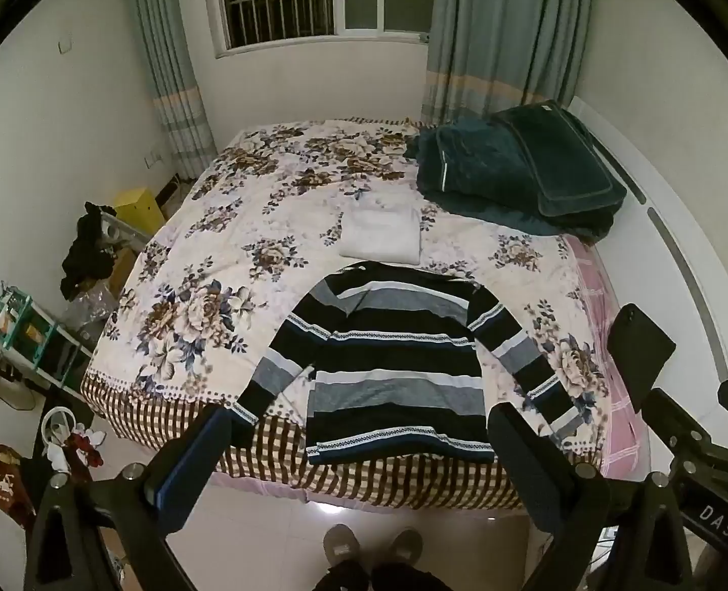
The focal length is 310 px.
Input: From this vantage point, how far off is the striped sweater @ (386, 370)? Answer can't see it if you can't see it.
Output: around 75.9 centimeters
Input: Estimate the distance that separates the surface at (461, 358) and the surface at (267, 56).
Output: around 210.2 centimeters
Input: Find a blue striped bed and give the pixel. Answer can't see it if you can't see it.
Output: can't see it
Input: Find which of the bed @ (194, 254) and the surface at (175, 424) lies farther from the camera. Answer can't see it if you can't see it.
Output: the bed @ (194, 254)
